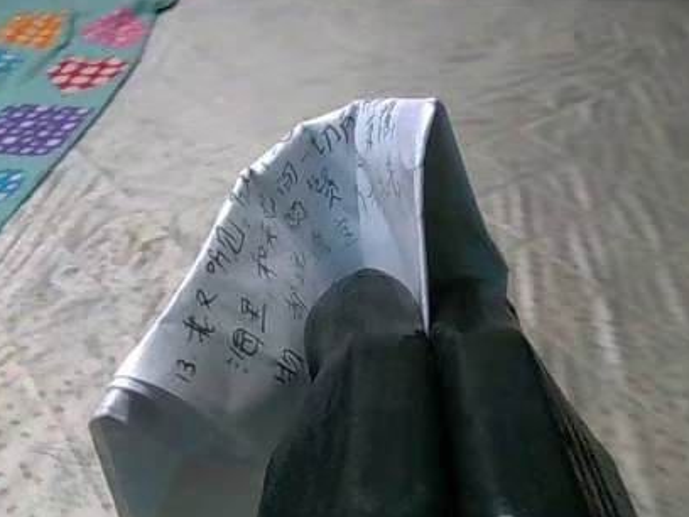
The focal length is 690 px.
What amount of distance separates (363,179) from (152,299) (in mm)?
596

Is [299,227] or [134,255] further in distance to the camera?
[134,255]

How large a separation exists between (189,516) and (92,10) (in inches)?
52.12

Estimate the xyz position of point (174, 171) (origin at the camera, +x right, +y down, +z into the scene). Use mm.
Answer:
(-211, -107, 862)

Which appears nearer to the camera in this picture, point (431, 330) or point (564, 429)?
point (564, 429)

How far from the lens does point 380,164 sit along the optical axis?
0.371ft

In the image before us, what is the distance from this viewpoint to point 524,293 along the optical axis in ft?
2.200

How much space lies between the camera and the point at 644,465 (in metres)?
0.517

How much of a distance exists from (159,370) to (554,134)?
894 millimetres

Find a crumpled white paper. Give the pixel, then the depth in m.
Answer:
(282, 330), 0.104 m

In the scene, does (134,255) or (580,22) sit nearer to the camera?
(134,255)

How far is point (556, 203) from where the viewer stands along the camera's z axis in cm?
78.8

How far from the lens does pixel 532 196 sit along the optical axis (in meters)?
0.797

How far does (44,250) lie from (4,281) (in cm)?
5.4

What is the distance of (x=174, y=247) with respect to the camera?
742 millimetres

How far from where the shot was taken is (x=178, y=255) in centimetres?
73.1

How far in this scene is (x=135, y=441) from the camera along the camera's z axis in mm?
85

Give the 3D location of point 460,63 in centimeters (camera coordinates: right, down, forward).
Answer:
(18.1, -30.5, 108.6)
